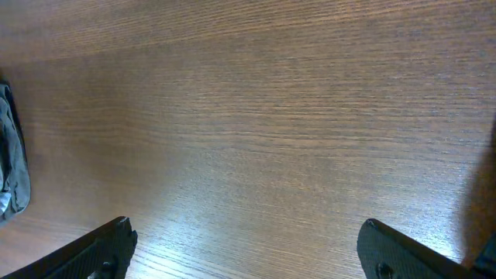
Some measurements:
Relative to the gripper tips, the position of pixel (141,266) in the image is lower.
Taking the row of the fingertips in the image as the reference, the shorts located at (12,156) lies above it.
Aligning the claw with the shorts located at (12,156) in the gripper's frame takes 34.7cm left and 10.5cm down.
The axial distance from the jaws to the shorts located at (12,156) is 25.0cm.
